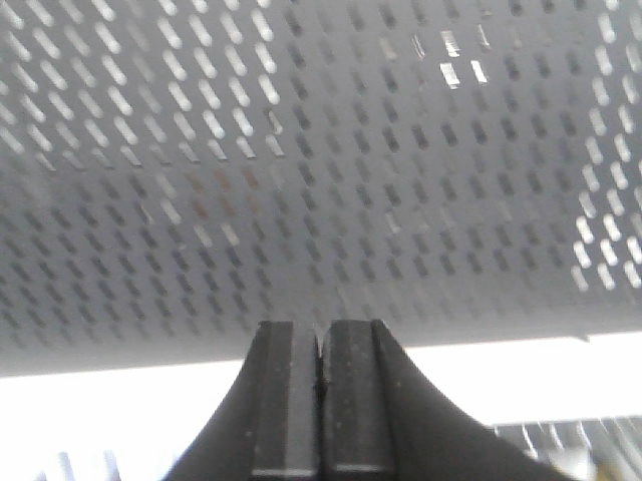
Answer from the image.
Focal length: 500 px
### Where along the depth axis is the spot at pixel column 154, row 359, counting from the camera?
Around 322 mm.

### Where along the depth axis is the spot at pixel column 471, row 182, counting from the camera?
Around 285 mm.

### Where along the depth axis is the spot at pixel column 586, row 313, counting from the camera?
Around 314 mm.

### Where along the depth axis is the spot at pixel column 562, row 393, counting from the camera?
Around 309 mm.

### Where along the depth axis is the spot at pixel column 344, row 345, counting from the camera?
Around 97 mm.

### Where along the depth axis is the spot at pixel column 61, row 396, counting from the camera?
Around 318 mm.

